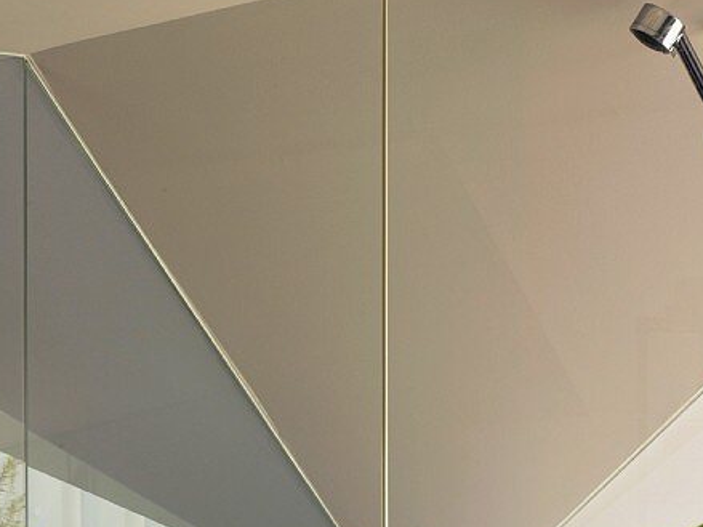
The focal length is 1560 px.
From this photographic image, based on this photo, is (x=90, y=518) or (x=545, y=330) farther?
(x=90, y=518)

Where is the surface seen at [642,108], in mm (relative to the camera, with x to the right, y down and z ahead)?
(469, -251, 2496)

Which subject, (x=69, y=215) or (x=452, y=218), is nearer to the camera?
(x=452, y=218)

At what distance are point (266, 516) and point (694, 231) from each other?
97cm

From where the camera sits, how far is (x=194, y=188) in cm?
293

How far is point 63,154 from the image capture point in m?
3.20

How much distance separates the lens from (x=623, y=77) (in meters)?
2.51

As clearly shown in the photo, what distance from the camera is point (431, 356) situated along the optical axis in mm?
2645

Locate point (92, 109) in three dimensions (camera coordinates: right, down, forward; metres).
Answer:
(-0.50, -0.30, 3.13)

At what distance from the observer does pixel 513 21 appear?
2.61 meters

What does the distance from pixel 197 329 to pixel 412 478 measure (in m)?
0.54

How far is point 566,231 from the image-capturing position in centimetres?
258

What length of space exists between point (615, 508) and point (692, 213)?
0.50 meters

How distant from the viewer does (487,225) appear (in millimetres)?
2645

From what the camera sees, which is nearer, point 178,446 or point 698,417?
point 698,417

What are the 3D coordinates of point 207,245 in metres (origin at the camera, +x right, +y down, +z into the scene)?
(-0.26, -0.03, 2.93)

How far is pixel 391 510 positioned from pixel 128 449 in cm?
69

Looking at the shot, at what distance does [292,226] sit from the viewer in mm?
2786

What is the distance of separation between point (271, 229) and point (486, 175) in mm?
419

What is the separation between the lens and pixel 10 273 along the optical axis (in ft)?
11.0

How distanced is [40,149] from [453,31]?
1.00 meters
